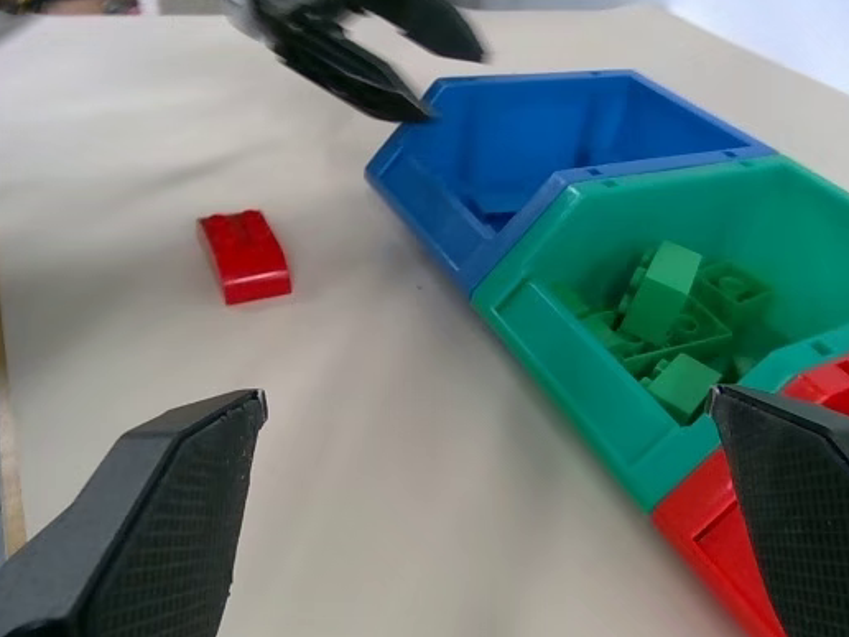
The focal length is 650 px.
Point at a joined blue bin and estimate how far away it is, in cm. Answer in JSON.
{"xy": [560, 137], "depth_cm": 39.1}
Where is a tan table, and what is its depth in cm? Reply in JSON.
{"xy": [352, 504], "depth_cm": 23.1}
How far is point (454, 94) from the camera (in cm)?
34.1
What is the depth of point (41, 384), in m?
0.253
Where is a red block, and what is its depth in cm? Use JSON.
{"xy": [245, 254], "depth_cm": 30.9}
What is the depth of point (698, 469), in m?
0.207
